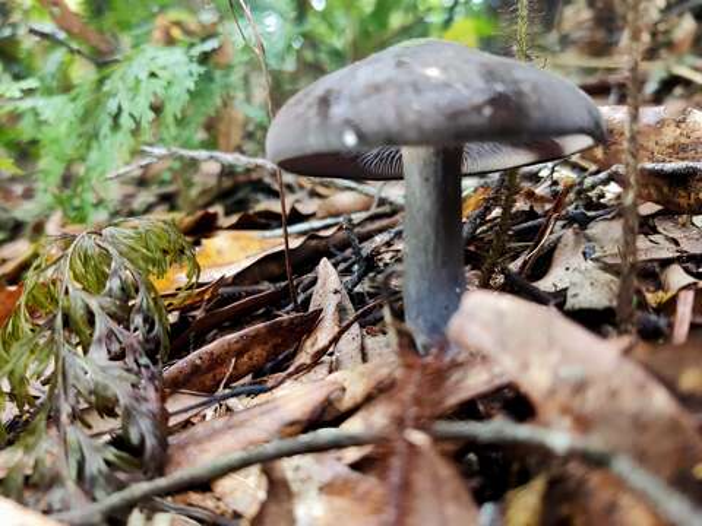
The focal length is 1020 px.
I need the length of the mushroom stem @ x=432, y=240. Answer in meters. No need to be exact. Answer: I'd put the mushroom stem @ x=432, y=240 at 0.05 meters.
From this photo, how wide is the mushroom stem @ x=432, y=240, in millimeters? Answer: Just about 13 millimeters.
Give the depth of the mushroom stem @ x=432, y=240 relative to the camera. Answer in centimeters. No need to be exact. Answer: Close to 23 centimeters.
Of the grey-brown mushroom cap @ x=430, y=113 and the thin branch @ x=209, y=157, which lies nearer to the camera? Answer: The grey-brown mushroom cap, it seems.
